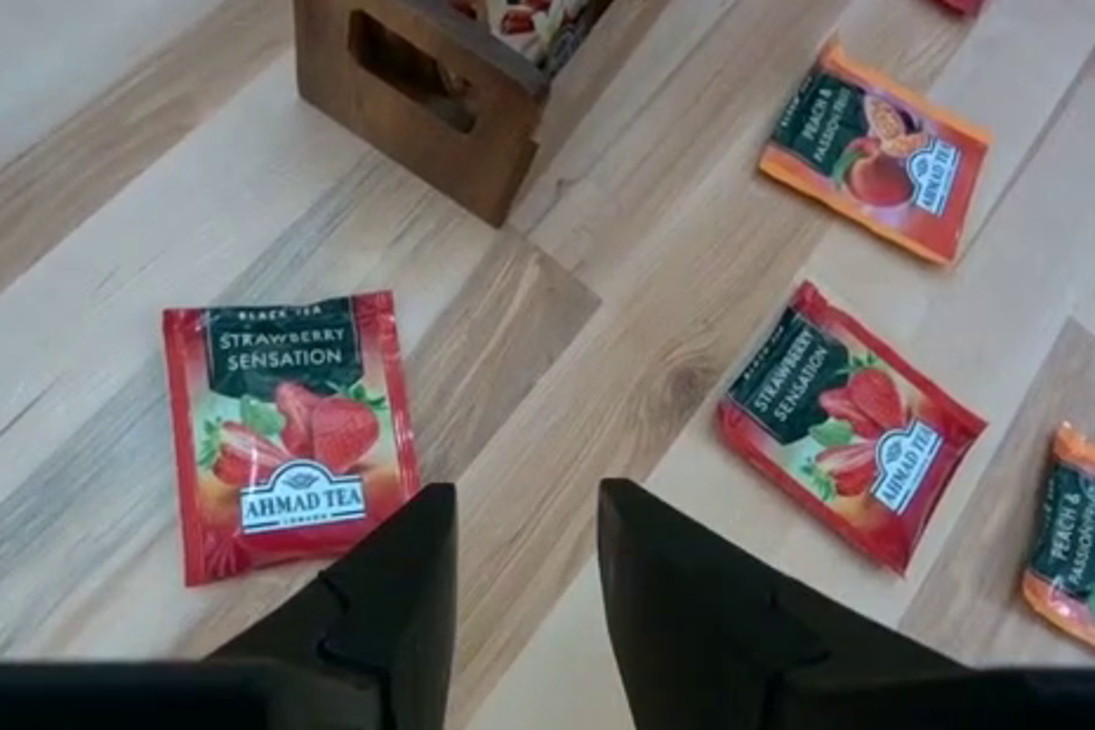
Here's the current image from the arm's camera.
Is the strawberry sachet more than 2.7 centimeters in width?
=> yes
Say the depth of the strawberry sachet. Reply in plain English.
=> Depth: 20.8 centimeters.
